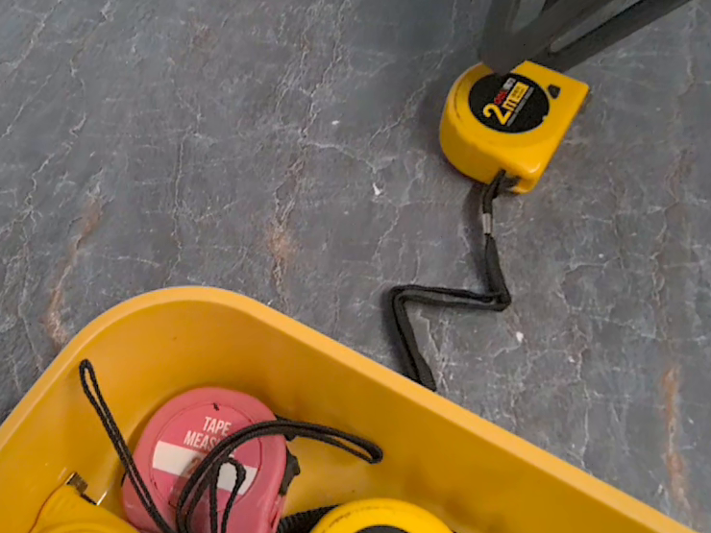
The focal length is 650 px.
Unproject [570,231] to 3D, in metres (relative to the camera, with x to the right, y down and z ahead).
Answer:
(0.090, -0.013, 0.318)

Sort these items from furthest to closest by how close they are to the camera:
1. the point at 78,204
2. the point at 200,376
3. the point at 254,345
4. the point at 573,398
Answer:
1. the point at 78,204
2. the point at 573,398
3. the point at 200,376
4. the point at 254,345

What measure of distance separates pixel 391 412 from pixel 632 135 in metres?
0.208

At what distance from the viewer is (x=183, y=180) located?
328 mm

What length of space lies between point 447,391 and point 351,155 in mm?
126

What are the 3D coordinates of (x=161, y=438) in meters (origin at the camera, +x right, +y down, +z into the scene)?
(-0.072, 0.060, 0.228)

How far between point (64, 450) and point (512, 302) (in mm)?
193

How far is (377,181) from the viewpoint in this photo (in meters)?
0.330

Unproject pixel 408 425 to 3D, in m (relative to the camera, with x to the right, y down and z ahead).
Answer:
(0.015, 0.048, 0.210)

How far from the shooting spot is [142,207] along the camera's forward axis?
31.7 centimetres

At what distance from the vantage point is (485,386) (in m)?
0.274

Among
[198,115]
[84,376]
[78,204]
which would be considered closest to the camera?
[84,376]

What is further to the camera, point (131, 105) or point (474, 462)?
point (131, 105)

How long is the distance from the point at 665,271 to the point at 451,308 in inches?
3.52

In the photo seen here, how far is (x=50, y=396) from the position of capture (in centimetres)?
19.4

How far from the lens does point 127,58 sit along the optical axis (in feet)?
1.235

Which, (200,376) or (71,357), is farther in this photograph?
(200,376)

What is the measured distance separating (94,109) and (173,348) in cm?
18.8

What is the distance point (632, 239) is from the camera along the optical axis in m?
0.317

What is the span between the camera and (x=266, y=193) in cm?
32.4

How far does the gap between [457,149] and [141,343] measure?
17.2 cm

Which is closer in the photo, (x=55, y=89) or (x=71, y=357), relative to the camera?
(x=71, y=357)

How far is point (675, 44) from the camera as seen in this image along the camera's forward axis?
15.17 inches
